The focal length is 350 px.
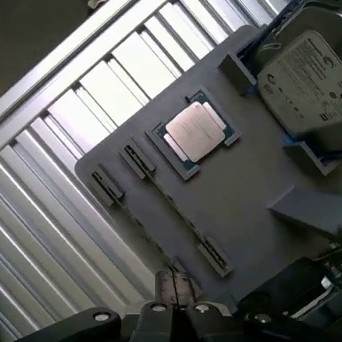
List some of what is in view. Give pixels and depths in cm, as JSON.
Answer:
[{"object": "CPU", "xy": [197, 133], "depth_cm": 30.7}, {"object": "tray", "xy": [251, 197], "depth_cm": 32.5}]

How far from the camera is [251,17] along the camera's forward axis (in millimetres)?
332

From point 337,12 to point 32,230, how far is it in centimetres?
29.5

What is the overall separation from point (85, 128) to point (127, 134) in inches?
1.63

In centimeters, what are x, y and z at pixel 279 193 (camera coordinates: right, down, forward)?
(9.9, 2.1, 32.7)

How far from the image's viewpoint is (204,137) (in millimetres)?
307

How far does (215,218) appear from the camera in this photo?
1.061ft

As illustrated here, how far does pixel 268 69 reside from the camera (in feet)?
0.897

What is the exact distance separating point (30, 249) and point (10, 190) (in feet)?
0.197

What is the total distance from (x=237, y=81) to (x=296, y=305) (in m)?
0.183

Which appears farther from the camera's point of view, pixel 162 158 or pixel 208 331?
pixel 162 158

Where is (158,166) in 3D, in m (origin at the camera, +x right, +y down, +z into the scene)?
(-0.011, -0.003, 0.319)

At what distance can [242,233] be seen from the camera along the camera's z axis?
0.325m

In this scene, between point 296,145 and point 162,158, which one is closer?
point 296,145

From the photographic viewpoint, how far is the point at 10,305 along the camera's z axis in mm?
324

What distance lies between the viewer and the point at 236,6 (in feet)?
1.098

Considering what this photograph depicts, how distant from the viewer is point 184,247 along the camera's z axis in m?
0.322
